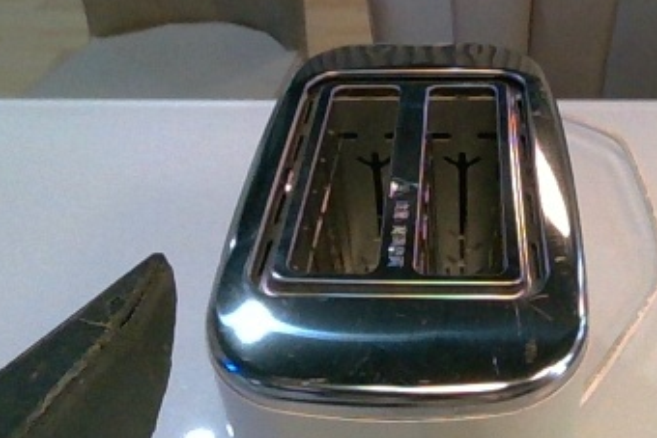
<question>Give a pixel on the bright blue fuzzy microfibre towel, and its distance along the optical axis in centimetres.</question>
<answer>This photo doesn't show any bright blue fuzzy microfibre towel.</answer>
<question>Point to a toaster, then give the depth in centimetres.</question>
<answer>[399, 301], 29.4 cm</answer>
